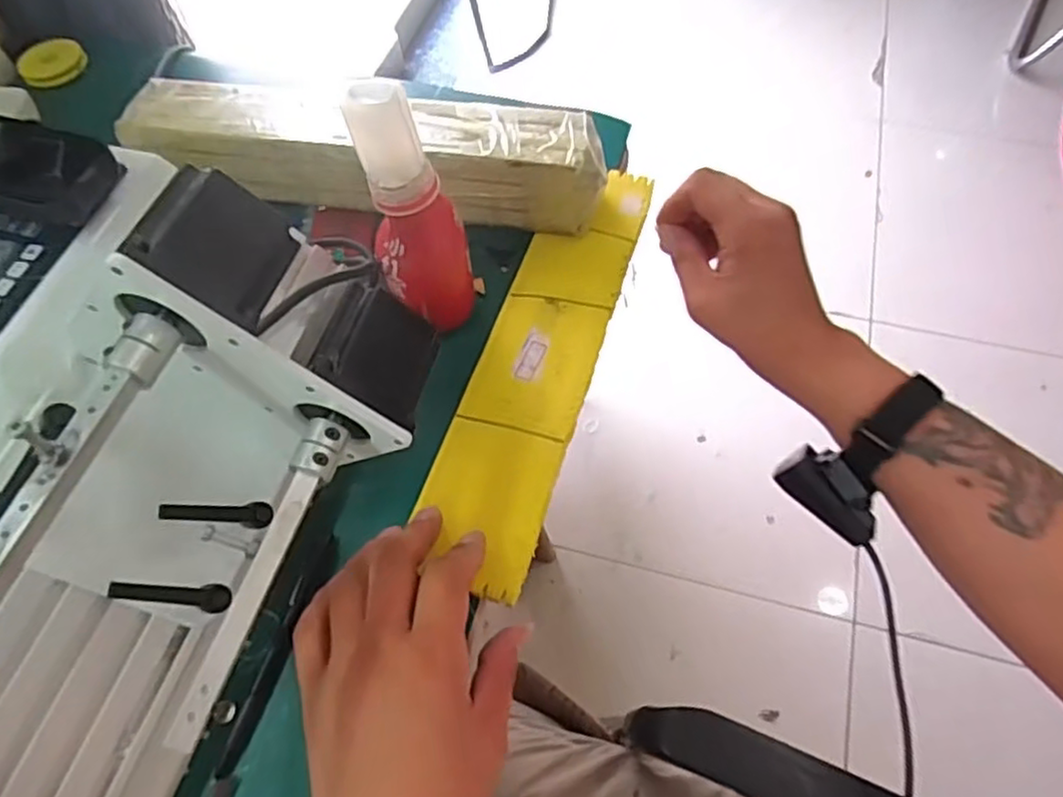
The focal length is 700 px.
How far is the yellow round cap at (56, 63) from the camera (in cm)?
66.6
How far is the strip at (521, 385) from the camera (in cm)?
47.5
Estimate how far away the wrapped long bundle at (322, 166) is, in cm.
52.7
